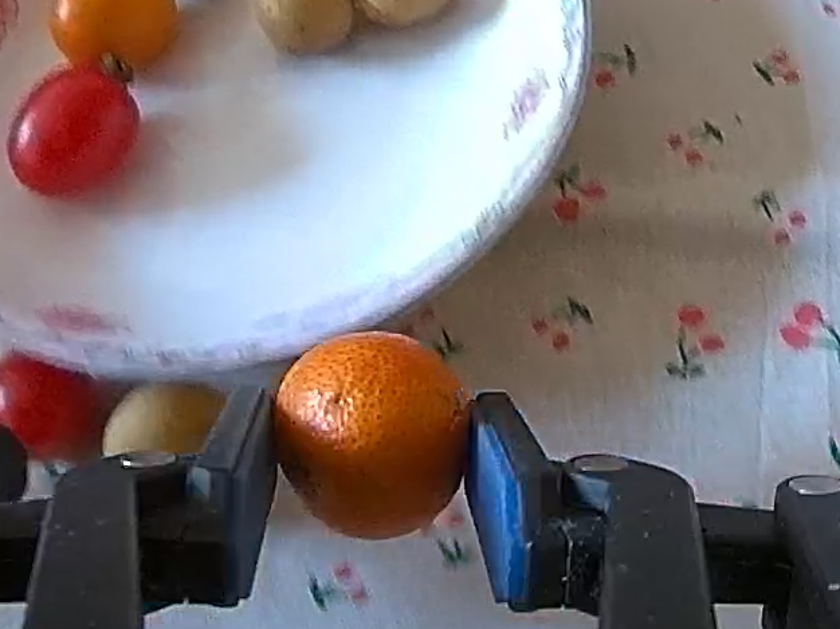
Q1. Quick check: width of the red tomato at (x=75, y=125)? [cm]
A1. It's about 3.2 cm across.

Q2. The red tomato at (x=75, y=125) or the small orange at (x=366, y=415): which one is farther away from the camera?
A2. Probably the red tomato.

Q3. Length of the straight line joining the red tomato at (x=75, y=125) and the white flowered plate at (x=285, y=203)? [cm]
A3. Around 5.7 cm, point to point.

